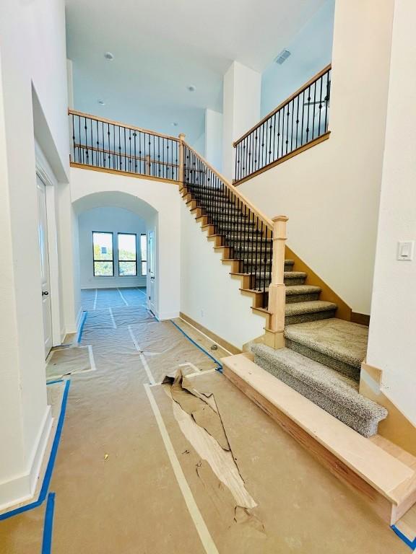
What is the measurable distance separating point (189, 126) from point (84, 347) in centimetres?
755

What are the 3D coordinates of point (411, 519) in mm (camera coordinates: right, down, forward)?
(1052, 1258, 1179)

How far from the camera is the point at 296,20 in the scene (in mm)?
4230

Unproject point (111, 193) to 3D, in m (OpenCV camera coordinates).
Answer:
(-1.81, -1.56, 4.27)

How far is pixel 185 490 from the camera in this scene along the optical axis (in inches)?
51.1

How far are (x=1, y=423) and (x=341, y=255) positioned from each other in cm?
337

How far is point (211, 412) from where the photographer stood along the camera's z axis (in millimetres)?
1940

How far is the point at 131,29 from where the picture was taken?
4363mm

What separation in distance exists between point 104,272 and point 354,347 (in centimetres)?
898

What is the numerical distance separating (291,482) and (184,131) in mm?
9182

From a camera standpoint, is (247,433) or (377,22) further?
(377,22)

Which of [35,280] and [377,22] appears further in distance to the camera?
[377,22]

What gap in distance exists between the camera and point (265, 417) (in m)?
1.92

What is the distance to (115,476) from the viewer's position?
1385 millimetres

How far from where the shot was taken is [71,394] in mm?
2203

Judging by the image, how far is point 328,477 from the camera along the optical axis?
1390mm

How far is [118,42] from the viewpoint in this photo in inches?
182

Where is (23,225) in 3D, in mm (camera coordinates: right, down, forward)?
(-1063, -298, 1312)

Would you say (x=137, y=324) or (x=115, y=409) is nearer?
(x=115, y=409)

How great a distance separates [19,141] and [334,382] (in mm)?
2600

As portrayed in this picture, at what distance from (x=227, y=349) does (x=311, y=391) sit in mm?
1495

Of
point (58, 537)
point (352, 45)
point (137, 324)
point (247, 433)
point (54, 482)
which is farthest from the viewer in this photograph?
point (137, 324)

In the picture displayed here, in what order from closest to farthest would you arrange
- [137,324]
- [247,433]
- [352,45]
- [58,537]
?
[58,537], [247,433], [352,45], [137,324]
